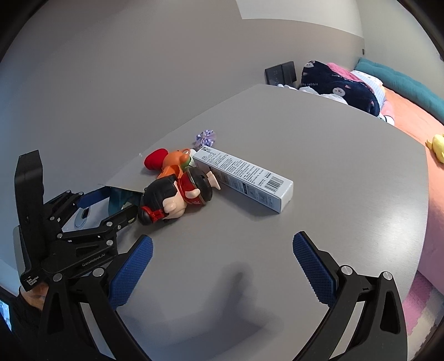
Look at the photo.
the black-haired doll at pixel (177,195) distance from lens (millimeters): 177
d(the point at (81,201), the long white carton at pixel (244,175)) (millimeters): 216
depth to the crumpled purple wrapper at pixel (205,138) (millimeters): 282
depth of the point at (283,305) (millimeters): 116
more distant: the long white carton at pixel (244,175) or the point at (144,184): point at (144,184)
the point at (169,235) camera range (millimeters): 196
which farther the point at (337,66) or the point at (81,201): point at (337,66)
